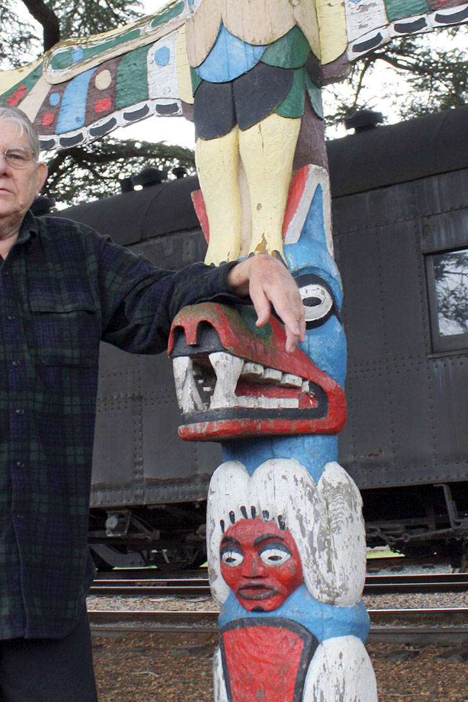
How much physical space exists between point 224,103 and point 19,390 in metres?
1.20

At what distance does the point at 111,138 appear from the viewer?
11.6 metres

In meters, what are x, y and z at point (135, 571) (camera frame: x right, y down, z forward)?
(-1.01, 2.25, 10.39)

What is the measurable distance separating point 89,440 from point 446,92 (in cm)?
878

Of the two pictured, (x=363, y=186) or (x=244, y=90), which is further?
(x=363, y=186)

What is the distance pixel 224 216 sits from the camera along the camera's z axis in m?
2.86

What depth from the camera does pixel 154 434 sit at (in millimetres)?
7335

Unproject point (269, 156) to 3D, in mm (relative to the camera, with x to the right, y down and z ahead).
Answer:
(99, -550, 2765)

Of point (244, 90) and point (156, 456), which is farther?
point (156, 456)

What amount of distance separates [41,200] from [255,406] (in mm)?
789

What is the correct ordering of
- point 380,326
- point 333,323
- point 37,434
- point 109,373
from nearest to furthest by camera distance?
point 37,434 < point 333,323 < point 380,326 < point 109,373

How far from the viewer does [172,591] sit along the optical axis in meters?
9.05

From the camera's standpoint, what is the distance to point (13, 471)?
2.06 metres

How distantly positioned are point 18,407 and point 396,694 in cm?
363

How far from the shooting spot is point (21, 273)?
2230 mm

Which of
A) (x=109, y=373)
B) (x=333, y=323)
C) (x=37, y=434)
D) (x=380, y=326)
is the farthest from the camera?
(x=109, y=373)

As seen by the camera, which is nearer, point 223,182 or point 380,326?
point 223,182

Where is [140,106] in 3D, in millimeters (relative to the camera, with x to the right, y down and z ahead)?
(-347, -909, 3619)

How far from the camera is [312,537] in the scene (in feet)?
7.91

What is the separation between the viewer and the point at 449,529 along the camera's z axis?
21.3 ft

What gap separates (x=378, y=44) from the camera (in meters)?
3.14

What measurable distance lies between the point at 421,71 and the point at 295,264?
793cm

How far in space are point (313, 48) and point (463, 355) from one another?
3391 millimetres
